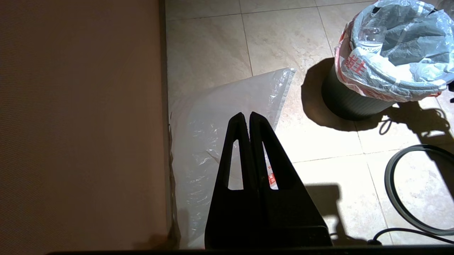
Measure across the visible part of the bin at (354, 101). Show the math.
Physical span ≈ 18.5 cm
Edge pixels: (322, 82), (375, 114)
Apparent span = √((375 - 322)² + (114 - 82)²) = 62 px
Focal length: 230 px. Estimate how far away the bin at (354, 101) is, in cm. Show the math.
Distance = focal length × physical span / apparent span = 230 × 18.5 / 62 = 68.6 cm
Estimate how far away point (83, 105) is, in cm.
26.8
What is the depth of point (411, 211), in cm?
66.8
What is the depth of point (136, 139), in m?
0.427
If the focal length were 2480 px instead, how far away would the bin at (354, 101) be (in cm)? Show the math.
Distance = focal length × physical span / apparent span = 2480 × 18.5 / 62 = 740.0 cm
